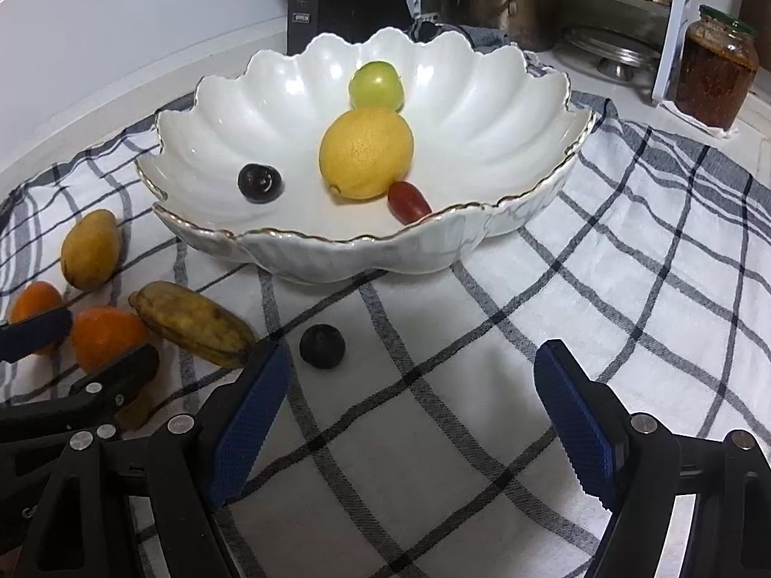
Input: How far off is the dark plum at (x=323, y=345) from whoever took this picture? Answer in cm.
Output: about 16.5 cm
